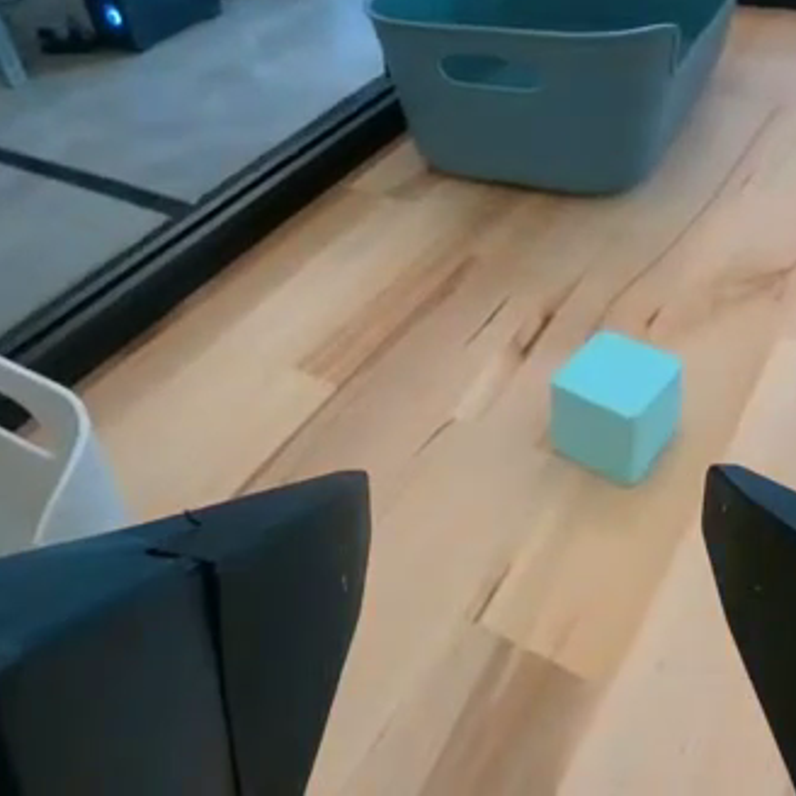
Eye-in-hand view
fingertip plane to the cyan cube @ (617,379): 11.9 cm
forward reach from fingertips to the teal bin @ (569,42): 22.8 cm
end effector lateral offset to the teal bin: 3.0 cm right
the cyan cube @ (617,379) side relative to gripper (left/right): Right
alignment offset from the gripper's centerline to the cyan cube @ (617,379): 3.5 cm right; 2.7 cm down
